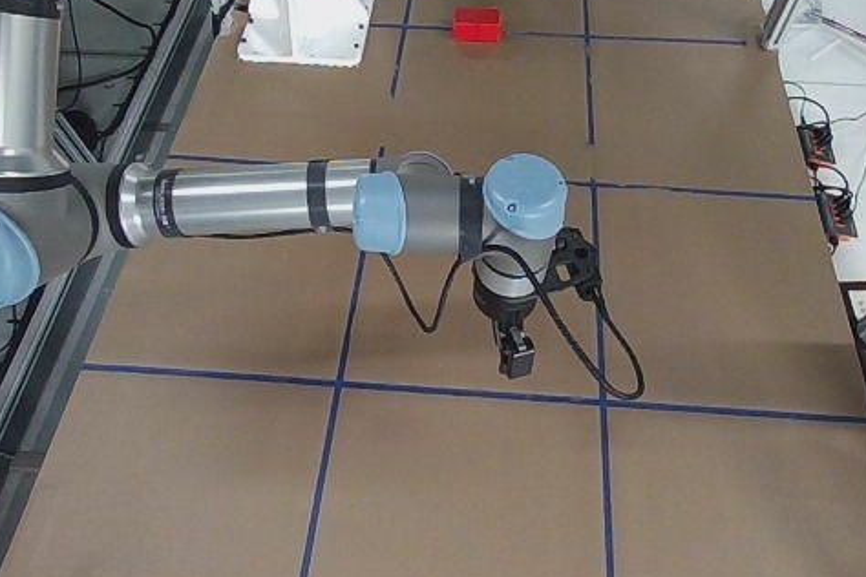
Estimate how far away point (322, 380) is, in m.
1.029
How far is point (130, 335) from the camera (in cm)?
106.7
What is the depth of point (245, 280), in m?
1.123
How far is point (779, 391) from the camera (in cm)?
101.5
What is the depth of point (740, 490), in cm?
93.6
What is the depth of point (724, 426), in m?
0.984
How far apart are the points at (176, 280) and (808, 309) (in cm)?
103.7
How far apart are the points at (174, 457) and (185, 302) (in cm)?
24.8
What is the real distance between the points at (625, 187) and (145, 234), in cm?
81.3
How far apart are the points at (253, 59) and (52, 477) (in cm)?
83.9
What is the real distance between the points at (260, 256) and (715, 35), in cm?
105.1
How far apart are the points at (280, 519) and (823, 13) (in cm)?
160.2
